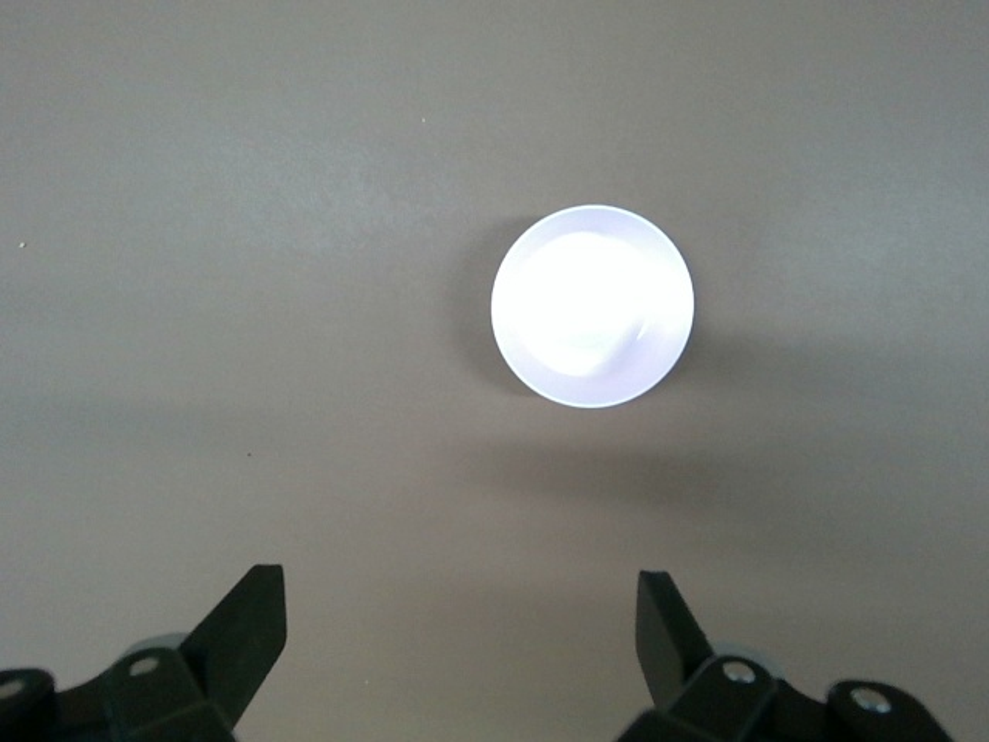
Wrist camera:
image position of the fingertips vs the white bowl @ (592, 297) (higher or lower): lower
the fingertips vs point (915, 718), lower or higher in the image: higher
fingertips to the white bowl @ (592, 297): 271 mm
